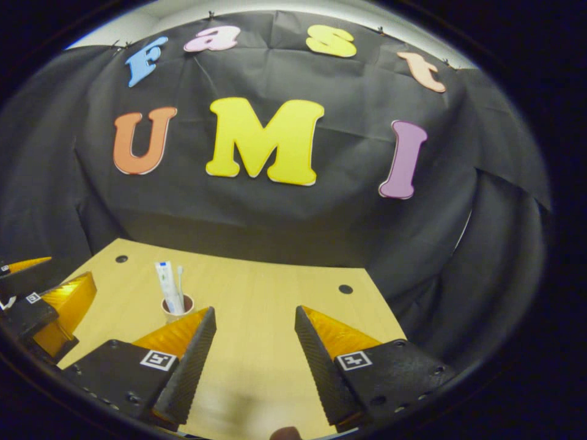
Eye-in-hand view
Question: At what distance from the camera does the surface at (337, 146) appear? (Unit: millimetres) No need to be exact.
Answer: 570

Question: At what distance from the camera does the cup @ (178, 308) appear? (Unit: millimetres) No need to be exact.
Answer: 320

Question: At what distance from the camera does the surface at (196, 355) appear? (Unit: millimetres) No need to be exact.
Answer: 73

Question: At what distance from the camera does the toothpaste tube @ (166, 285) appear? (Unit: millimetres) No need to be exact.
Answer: 305

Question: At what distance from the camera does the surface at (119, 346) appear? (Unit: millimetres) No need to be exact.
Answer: 45

